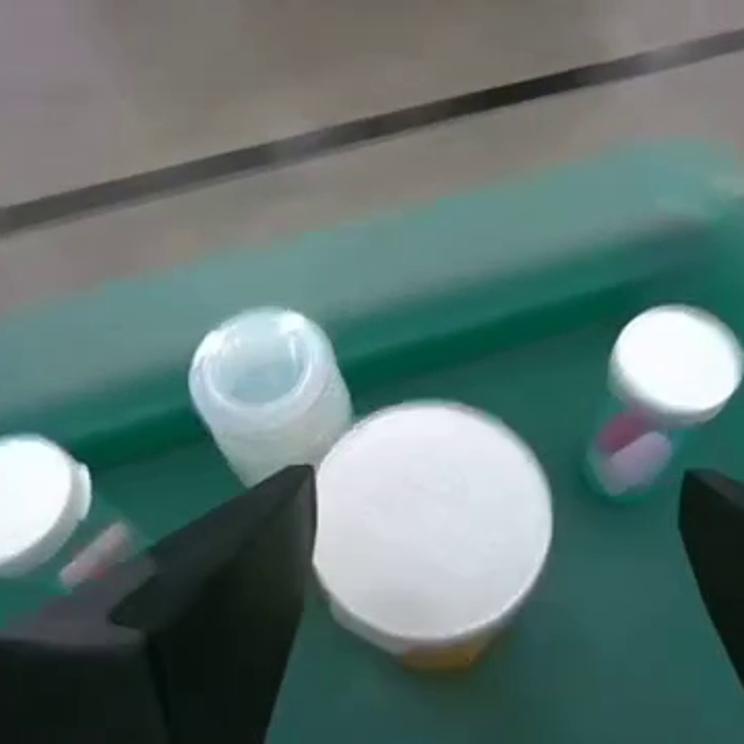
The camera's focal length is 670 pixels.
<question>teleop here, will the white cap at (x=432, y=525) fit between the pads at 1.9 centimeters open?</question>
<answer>no</answer>
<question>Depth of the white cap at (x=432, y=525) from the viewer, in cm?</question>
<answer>Close to 12.5 centimeters.</answer>
